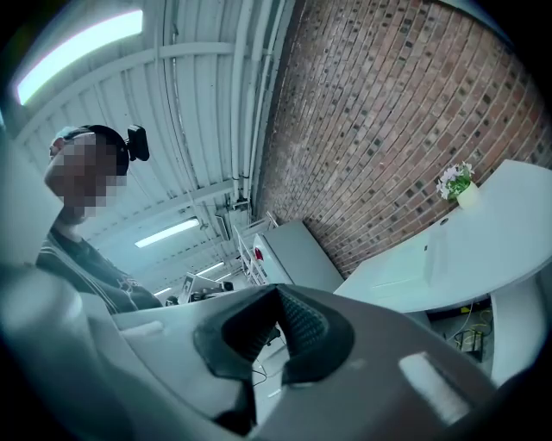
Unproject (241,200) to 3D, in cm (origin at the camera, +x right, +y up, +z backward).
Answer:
(-67.3, 38.4, -241.0)

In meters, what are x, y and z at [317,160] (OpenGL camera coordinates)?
(0.363, 0.528, -1.062)

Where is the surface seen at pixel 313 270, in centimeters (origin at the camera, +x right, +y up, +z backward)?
(35.9, -49.2, -119.8)

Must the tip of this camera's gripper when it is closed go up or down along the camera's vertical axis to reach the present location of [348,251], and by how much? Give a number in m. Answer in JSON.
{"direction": "down", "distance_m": 0.247}

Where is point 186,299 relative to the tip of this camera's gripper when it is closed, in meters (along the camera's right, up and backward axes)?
(-0.145, -0.081, -0.069)

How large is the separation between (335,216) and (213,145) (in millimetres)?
1832

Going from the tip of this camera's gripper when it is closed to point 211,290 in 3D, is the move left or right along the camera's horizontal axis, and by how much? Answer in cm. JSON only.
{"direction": "left", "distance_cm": 11.2}

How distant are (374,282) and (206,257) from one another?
166.96 inches

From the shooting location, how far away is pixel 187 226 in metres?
1.863

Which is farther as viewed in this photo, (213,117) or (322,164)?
(213,117)

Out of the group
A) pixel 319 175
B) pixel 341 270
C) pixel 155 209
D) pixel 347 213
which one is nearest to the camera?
pixel 347 213

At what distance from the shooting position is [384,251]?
806 millimetres

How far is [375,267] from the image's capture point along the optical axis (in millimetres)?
710

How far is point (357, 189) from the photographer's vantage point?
866mm

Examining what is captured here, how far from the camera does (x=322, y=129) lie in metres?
0.890

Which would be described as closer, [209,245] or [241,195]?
[241,195]

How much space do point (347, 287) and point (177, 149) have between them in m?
2.288

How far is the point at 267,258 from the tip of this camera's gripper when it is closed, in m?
1.225

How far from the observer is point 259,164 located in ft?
6.398

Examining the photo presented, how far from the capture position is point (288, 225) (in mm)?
1416

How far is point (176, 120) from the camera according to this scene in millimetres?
1055

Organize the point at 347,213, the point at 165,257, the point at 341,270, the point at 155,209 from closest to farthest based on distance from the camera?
the point at 347,213, the point at 341,270, the point at 155,209, the point at 165,257

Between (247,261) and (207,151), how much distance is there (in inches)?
80.47

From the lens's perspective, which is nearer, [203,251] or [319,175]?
[319,175]

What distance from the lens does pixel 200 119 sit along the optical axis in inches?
48.05

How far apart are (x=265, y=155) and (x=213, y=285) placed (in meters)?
1.828

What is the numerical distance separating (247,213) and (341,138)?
2376 mm
